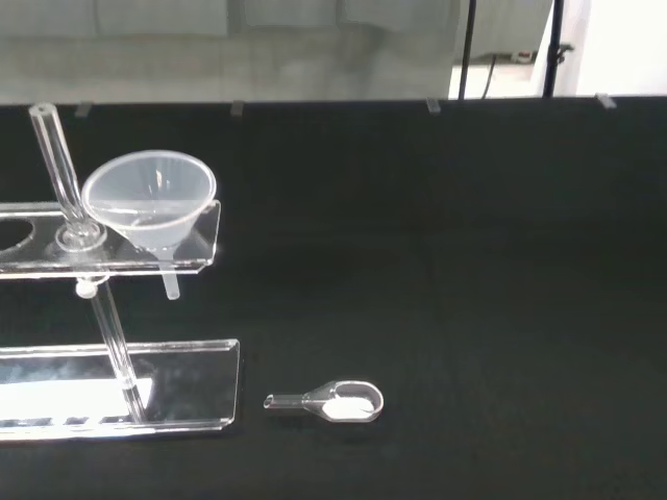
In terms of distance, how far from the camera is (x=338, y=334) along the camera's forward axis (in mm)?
647

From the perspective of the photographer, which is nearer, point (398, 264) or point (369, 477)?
point (369, 477)

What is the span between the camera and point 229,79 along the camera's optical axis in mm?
1275

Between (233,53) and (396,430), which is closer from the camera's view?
(396,430)

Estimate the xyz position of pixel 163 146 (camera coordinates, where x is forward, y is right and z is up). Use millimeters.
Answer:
(911, -247, 150)

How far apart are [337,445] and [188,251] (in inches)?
8.62

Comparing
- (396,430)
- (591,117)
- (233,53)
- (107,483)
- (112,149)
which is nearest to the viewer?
(107,483)

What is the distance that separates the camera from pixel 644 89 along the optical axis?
1380mm

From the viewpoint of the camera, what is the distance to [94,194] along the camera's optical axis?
46.2 cm

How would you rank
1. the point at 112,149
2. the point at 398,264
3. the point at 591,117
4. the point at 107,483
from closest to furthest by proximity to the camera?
the point at 107,483
the point at 398,264
the point at 112,149
the point at 591,117

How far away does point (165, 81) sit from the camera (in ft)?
4.161

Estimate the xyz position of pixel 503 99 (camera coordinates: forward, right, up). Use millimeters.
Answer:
(1042, 272, 247)

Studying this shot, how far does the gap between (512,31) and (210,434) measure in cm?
189.7

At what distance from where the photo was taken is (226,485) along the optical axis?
52.1cm

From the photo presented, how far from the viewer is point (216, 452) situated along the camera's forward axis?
54.3 centimetres

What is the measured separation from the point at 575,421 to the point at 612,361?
0.089m

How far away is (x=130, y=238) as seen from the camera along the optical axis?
0.453 m

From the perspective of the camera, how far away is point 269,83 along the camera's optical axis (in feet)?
4.226

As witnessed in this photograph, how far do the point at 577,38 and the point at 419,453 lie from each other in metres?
1.168

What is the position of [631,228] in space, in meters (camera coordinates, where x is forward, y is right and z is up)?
(0.790, 0.362, 0.028)

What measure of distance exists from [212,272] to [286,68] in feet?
2.234

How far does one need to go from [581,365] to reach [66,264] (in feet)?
1.553

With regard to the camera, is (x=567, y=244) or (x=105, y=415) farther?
(x=567, y=244)
